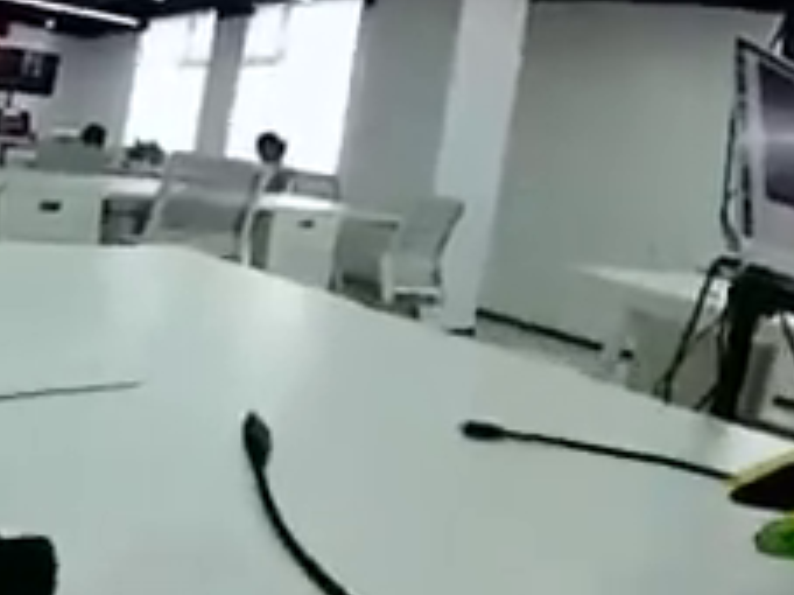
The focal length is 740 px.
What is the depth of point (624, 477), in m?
0.468
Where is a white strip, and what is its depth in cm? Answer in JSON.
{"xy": [40, 8], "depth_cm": 541.8}
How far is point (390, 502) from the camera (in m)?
0.389
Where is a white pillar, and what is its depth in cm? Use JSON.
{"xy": [442, 26], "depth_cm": 431.9}
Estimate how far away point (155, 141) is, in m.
5.595
